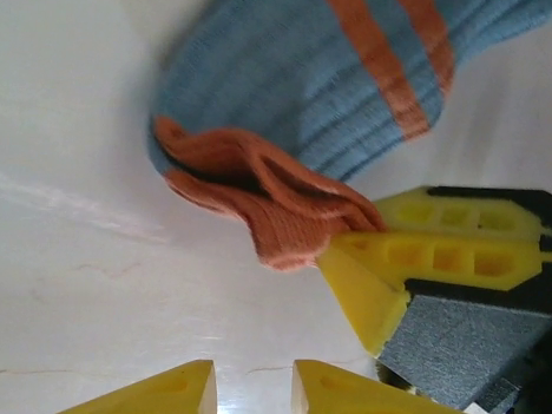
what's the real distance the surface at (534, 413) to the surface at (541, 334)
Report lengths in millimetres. About 38mm
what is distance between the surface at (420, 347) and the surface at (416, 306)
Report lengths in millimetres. About 18mm
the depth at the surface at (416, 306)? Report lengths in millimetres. About 130mm
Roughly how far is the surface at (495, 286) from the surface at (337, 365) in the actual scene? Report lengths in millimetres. About 178mm
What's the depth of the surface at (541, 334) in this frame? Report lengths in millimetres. About 121mm
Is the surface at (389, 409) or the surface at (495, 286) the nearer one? The surface at (389, 409)
